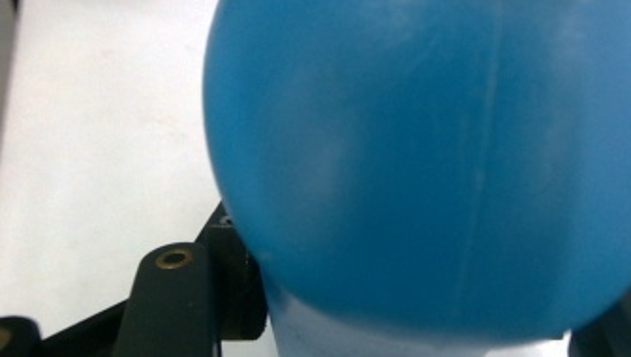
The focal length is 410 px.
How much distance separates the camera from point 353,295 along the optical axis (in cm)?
5.6

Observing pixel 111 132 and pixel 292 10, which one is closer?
pixel 292 10

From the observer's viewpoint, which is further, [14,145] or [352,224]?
[14,145]

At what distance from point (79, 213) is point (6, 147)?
0.232 feet

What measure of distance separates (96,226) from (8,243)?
41 mm

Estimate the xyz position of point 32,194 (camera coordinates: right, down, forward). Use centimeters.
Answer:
(-15.0, 0.8, 22.5)

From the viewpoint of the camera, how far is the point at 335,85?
5.0 centimetres

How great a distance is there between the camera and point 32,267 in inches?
8.00

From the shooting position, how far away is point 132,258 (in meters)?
0.204

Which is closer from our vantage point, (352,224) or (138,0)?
(352,224)

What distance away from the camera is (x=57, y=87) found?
10.64 inches

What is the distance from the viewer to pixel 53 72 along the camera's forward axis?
0.278 m

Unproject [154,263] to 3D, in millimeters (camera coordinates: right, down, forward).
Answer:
(-29, 15, 76)

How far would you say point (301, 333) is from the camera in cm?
7.4

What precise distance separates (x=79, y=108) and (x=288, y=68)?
25.3cm

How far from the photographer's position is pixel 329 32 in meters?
0.050

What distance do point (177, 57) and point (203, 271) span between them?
24.6 centimetres

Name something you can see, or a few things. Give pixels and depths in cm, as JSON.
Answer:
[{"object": "bottle", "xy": [447, 155], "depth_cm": 4.9}]
